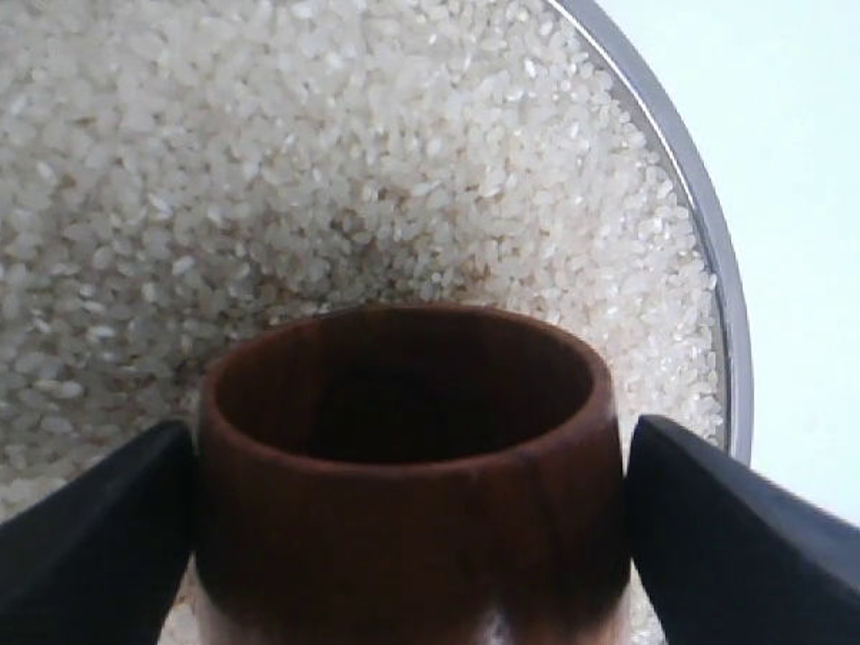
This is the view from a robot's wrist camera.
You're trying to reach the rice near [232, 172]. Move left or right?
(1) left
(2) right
(1) left
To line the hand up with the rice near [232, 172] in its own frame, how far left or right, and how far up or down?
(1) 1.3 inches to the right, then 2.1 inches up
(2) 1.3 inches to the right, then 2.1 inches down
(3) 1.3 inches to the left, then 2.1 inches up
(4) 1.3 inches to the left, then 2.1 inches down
(3) 1.3 inches to the left, then 2.1 inches up
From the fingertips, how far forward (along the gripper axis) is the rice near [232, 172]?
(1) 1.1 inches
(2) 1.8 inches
(1) 1.1 inches
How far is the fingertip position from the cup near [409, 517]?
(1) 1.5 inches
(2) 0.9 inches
(1) 1.5 inches
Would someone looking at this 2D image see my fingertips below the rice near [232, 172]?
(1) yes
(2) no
(1) yes
